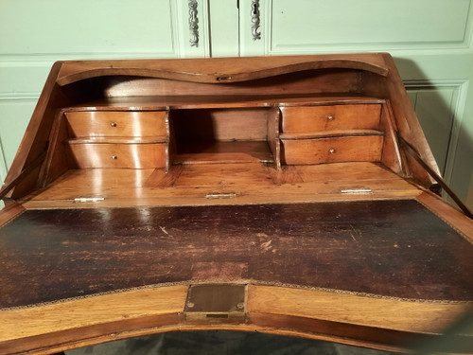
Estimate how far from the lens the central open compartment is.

approximately 118.1 cm

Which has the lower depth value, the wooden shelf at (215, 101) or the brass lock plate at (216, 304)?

the brass lock plate

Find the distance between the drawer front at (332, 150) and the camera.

approximately 101.6 cm

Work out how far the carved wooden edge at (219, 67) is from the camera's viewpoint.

approximately 101.3 cm

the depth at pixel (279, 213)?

approximately 81.2 cm

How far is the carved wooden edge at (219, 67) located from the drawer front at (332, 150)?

approximately 30.4 cm

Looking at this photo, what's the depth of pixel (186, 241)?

approximately 74.1 cm

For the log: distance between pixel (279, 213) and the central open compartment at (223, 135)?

approximately 42.0 cm

